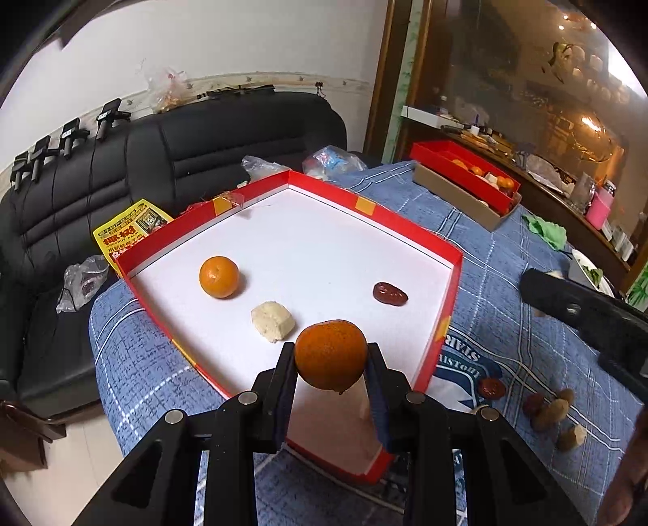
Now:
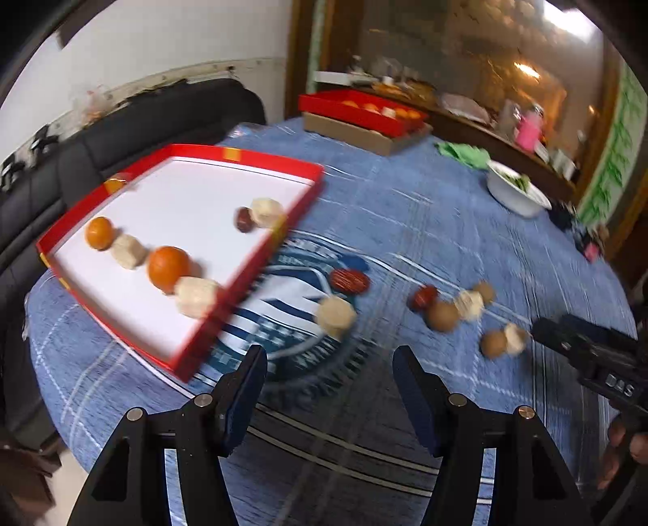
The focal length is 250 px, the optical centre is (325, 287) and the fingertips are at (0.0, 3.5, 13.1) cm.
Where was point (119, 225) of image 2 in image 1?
[242, 269]
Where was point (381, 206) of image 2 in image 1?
[501, 300]
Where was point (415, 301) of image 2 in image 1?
[528, 406]
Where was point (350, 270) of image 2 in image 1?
[491, 376]
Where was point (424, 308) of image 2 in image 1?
[535, 414]
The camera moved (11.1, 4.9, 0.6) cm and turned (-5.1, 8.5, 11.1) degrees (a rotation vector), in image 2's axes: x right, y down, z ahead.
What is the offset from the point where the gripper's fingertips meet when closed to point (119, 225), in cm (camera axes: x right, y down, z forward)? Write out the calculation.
Match in image 1: (242, 269)
Lens distortion: too large to triangulate
Depth by eye ≈ 20.0 cm
Right of the camera ≈ -22.8 cm
Down from the camera ≈ -6.8 cm
Offset = (right, down, depth) - fingertips = (-22.8, -6.8, 20.0) - (0.0, 3.5, 13.1) = (-22.8, -10.3, 6.9) cm
Would the fingertips close on that exact spot? no
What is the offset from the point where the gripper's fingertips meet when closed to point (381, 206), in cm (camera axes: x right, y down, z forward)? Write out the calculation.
Match in image 1: (501, 300)
Lens distortion: too large to triangulate
Depth by eye ≈ 27.8 cm
Right of the camera ≈ 6.6 cm
Down from the camera ≈ -9.6 cm
Offset = (right, down, depth) - fingertips = (6.6, -9.6, 27.8) - (0.0, 3.5, 13.1) = (6.6, -13.1, 14.7) cm
Would the fingertips close on that exact spot? no
